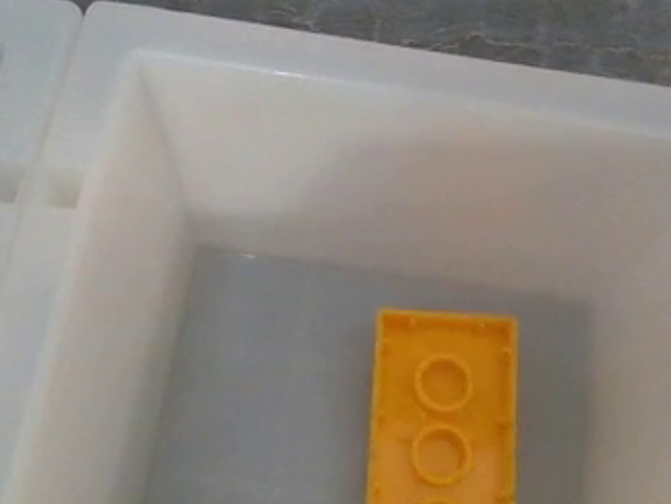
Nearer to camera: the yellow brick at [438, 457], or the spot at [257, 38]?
spot at [257, 38]

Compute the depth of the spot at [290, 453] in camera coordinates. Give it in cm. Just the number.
18.6

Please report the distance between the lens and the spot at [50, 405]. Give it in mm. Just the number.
116

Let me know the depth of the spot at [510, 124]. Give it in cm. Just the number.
13.5

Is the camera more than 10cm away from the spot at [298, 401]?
Yes

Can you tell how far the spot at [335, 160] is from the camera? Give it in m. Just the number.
0.153

